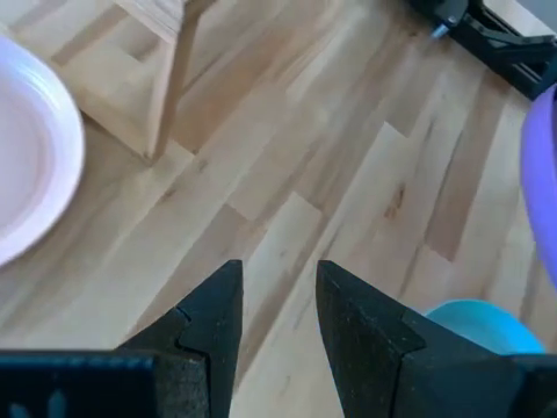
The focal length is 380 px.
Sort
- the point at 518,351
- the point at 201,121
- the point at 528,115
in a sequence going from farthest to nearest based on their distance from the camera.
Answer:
the point at 518,351 > the point at 201,121 > the point at 528,115

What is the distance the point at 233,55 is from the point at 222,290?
0.345 meters

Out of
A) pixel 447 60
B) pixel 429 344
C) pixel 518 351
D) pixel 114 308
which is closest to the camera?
pixel 429 344

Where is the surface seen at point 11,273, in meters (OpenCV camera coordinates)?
(-0.182, 0.044, 0.241)

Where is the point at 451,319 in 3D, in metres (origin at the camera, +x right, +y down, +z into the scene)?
(0.160, 0.103, 0.359)

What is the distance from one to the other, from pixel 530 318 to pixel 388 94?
282 mm

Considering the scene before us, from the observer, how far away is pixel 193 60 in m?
0.357

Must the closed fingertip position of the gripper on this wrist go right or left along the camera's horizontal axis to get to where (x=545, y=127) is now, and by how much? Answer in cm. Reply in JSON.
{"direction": "right", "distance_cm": 17.0}

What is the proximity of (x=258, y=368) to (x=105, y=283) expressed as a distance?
0.130 m

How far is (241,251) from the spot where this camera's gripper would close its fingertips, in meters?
0.203

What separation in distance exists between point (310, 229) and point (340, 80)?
0.598 ft

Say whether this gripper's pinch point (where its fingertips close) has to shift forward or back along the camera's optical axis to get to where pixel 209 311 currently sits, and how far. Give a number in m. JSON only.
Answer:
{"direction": "back", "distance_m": 0.039}

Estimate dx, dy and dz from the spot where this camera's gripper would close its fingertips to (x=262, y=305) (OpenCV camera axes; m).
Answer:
(-0.015, 0.058, 0.191)

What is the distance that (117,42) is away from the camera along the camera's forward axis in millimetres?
332

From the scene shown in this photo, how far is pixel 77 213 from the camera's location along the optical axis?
0.270 meters

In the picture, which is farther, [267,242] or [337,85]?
[337,85]

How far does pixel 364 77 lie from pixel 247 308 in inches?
11.66

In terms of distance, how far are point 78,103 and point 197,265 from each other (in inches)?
6.40

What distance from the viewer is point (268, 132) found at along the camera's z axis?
0.361 meters

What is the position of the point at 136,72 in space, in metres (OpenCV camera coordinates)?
(-0.128, -0.123, 0.329)

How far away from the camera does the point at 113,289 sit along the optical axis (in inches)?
10.32

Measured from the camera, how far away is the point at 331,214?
0.356 metres

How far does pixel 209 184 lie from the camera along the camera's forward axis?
12.60 inches

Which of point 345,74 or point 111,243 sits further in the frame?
point 345,74

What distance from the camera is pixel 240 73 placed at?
1.224 feet

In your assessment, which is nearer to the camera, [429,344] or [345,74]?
[429,344]

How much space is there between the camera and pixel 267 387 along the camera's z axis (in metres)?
0.281
